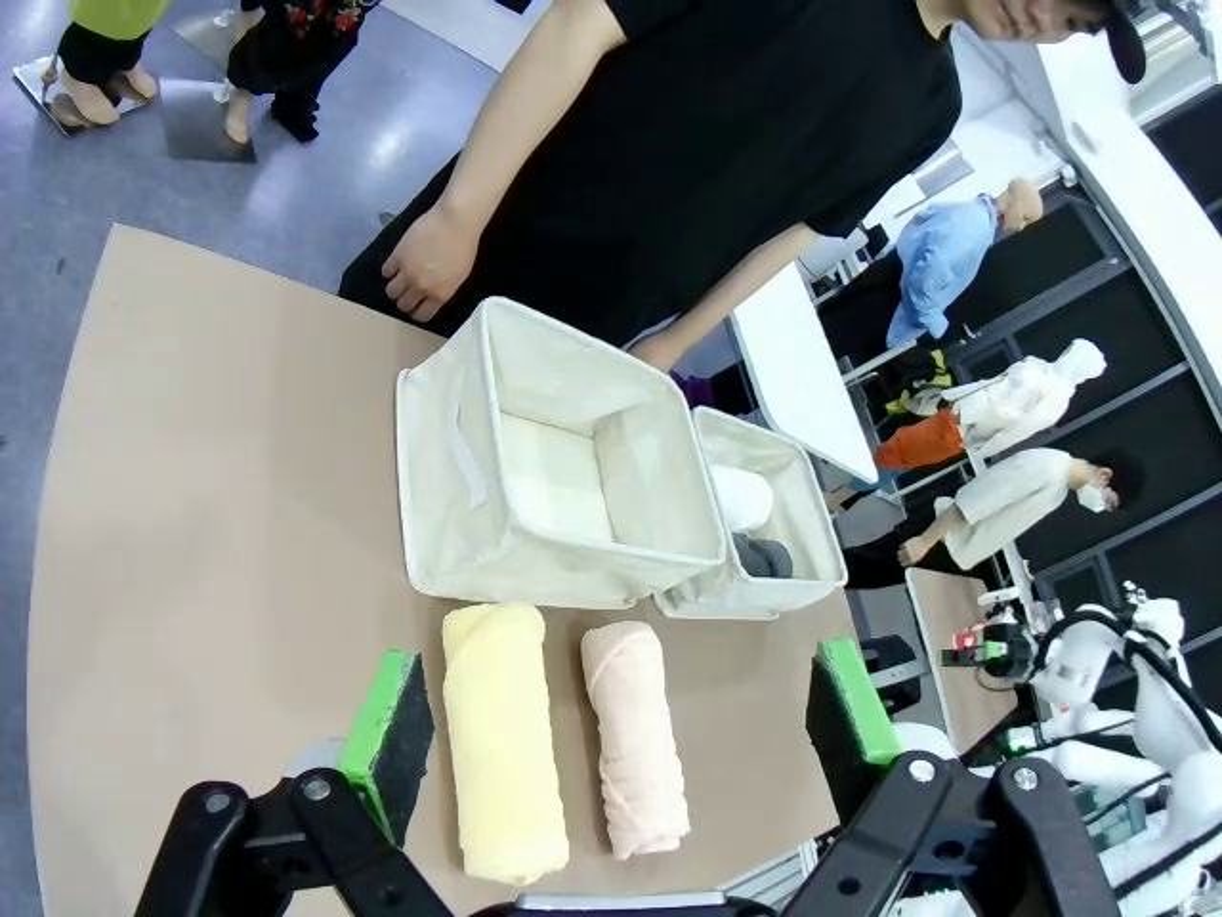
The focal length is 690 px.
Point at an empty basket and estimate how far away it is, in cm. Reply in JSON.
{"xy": [480, 480], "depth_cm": 51.8}
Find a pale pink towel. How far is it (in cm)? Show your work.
Pixel: (634, 734)
Opposite edges: (600, 743), (672, 732)
Size in pixels = √((672 - 600)² + (743 - 732)²) = 73 px
True size ≈ 6.5 cm
Depth = focal length × true size / size in pixels = 690 × 6.5 / 73 = 61.4 cm
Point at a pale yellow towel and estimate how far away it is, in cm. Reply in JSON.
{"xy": [506, 734], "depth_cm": 47.4}
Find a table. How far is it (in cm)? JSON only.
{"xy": [212, 554], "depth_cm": 42.4}
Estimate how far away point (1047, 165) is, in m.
3.989
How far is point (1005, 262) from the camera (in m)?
4.387
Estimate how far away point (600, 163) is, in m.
0.656
